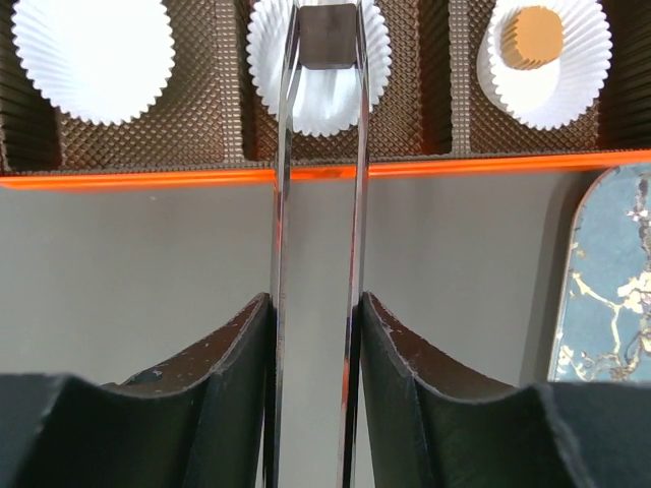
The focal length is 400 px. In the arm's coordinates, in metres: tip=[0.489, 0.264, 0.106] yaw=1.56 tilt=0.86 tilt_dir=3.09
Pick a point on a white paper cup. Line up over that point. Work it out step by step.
White paper cup: at (545, 97)
Spot straight below the gripper: (309, 279)
Error right in the image ≈ 0.127 m
Error up in the image ≈ 0.102 m
Image right, in the arm's axes = (cos(yaw), sin(yaw)) = (cos(1.56), sin(1.56)) = (0.011, 1.000)
Image up, in the arm's axes = (-sin(yaw), cos(yaw)) = (-1.000, 0.011)
Move = error right × image right + error up × image up = 0.127 × (0.011, 1.000) + 0.102 × (-1.000, 0.011) = (-0.101, 0.128) m
New position = tip + move = (0.489, 0.264) + (-0.101, 0.128) = (0.388, 0.392) m
Distance to move = √((-0.101)² + 0.128²) = 0.163 m
Lined up to begin with (within 0.02 m)? 0.163 ≥ 0.02, so no
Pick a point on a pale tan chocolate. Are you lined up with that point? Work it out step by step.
Pale tan chocolate: at (532, 38)
Spot straight below the gripper: (309, 279)
Error right in the image ≈ 0.114 m
Error up in the image ≈ 0.129 m
Image right, in the arm's axes = (cos(yaw), sin(yaw)) = (cos(1.56), sin(1.56)) = (0.011, 1.000)
Image up, in the arm's axes = (-sin(yaw), cos(yaw)) = (-1.000, 0.011)
Move = error right × image right + error up × image up = 0.114 × (0.011, 1.000) + 0.129 × (-1.000, 0.011) = (-0.128, 0.115) m
New position = tip + move = (0.489, 0.264) + (-0.128, 0.115) = (0.361, 0.379) m
Distance to move = √((-0.128)² + 0.115²) = 0.172 m
Lined up (within 0.02 m)? 0.172 ≥ 0.02, so no
